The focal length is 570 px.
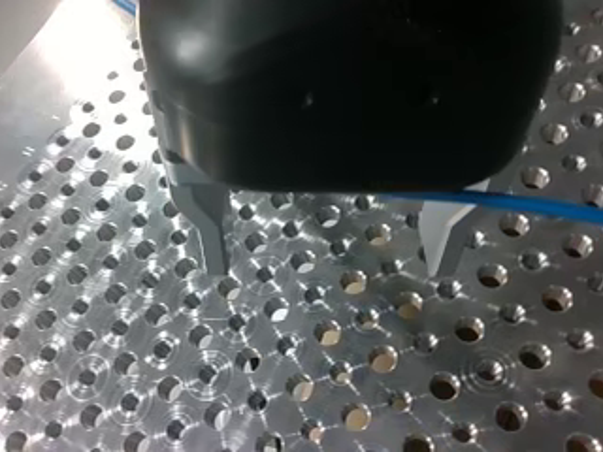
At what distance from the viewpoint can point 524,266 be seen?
7.40 inches

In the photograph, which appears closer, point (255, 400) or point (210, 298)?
point (255, 400)

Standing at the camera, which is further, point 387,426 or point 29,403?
point 29,403

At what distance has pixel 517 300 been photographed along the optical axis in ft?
0.599

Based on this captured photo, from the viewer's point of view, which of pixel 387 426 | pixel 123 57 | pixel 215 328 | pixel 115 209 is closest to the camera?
pixel 387 426

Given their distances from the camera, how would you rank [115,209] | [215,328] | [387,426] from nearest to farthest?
[387,426]
[215,328]
[115,209]

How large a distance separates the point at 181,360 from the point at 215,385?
0.052 feet

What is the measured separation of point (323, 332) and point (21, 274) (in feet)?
0.411

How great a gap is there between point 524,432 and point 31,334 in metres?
0.174

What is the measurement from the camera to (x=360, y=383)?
7.11 inches

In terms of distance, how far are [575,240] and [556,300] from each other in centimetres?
2.1

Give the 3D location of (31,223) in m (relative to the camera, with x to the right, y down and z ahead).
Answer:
(-0.114, -0.001, 0.239)

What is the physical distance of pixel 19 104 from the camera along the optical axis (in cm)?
27.5

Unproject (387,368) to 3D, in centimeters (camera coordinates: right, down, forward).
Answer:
(2.7, 4.5, 18.2)

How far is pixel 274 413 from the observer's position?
0.594 feet

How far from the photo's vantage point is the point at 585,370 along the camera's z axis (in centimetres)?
16.9

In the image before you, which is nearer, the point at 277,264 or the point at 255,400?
the point at 255,400

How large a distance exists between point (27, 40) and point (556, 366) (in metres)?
0.292

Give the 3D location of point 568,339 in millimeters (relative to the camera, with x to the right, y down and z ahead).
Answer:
(81, 35, 176)

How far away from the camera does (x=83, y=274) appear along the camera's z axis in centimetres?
22.3

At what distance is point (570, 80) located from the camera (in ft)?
0.715

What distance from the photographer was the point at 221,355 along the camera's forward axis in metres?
0.194

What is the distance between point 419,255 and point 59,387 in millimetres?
135
